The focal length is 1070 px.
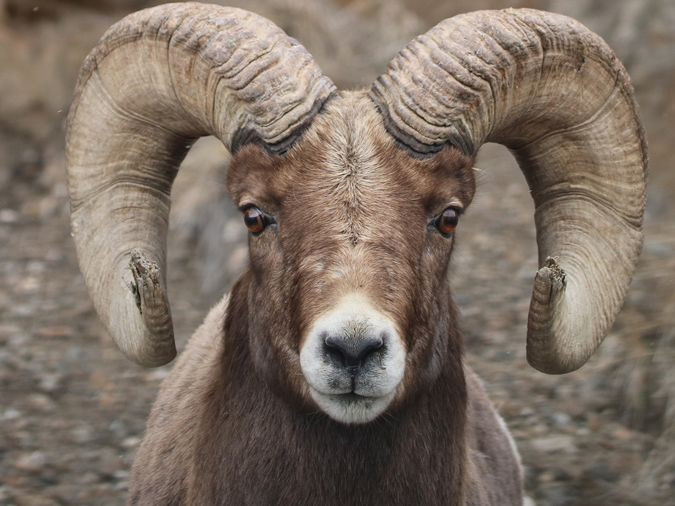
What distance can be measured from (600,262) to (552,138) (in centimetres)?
56

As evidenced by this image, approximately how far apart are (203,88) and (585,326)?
6.00 ft

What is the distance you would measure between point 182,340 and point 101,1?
513 centimetres

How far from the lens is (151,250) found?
15.3 feet

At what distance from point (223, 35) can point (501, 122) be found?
3.81 feet

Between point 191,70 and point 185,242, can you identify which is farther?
point 185,242

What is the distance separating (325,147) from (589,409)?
179 inches

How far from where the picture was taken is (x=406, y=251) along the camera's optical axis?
12.6 ft

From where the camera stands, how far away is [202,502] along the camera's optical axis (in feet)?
14.3

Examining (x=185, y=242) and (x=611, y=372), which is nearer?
(x=611, y=372)

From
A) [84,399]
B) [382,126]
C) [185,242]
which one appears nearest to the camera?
[382,126]

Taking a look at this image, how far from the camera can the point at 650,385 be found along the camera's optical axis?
7.77 meters

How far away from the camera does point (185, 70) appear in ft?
14.0

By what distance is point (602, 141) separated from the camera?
4473 millimetres

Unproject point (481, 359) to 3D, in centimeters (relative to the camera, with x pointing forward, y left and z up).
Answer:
(848, -113, -83)

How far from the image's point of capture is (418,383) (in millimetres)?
4089

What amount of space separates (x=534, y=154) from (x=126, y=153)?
5.83ft

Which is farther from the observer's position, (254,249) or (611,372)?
(611,372)

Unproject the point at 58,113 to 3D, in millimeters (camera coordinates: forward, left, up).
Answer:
(11892, 3104, 1555)

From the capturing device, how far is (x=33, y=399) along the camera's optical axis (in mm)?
7967

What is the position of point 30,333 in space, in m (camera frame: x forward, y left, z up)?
(8.94, 2.56, -0.67)

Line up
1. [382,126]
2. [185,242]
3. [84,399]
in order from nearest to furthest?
[382,126] < [84,399] < [185,242]

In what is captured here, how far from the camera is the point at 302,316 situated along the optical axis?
3732 millimetres
